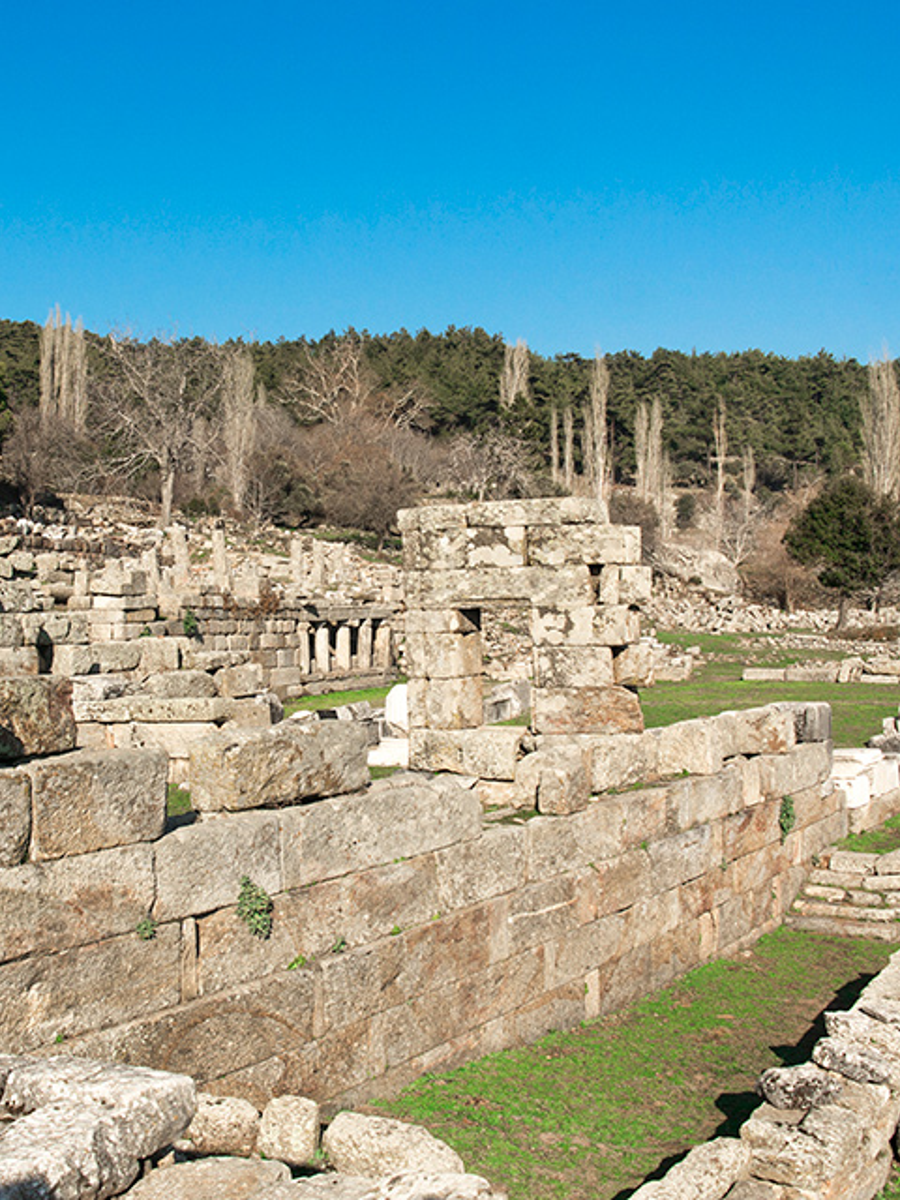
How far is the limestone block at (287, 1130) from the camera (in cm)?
511.3
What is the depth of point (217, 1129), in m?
4.68
